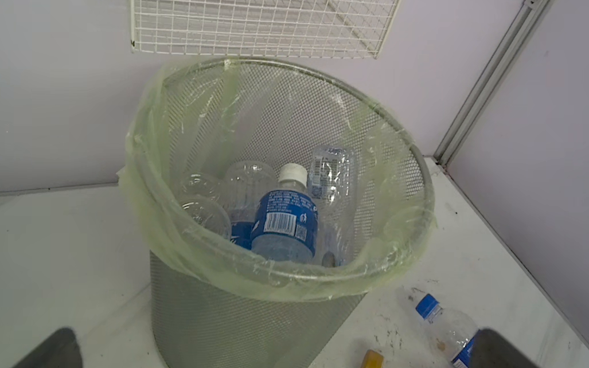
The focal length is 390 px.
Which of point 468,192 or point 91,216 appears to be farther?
point 468,192

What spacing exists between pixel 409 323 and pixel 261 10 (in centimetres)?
46.3

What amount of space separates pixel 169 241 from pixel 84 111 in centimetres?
35.8

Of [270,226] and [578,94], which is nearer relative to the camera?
[270,226]

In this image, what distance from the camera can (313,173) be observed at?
0.437m

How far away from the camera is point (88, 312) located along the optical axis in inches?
18.90

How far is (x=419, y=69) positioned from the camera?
71.8 cm

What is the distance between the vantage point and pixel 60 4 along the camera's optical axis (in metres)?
0.421

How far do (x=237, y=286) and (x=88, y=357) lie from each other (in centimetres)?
30.3

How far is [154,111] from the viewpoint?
0.312 metres

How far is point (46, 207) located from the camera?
0.551 metres

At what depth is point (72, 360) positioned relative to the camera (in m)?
0.095

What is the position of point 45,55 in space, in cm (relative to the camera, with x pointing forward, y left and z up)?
(45.6, 31.1, 15.0)

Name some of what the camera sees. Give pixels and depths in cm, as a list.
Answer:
- blue-labelled bottle (284, 219): 37.6 cm

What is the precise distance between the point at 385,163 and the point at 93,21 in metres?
0.381

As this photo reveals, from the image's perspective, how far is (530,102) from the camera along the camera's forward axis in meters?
0.743

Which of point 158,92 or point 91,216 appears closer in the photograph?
point 158,92

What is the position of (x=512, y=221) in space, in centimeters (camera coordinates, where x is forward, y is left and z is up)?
(81.6, -43.8, -6.6)
